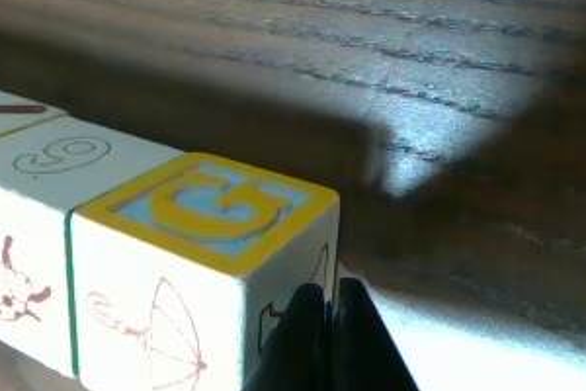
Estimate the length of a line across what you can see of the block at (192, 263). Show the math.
Actual span ≈ 4.1 cm
Endpoints: (86, 383), (272, 175)
Span in pixels = √((272 - 86)² + (383 - 175)²) = 279 px
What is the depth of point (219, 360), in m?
0.079
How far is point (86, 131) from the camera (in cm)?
11.5
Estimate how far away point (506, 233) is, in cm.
9.1
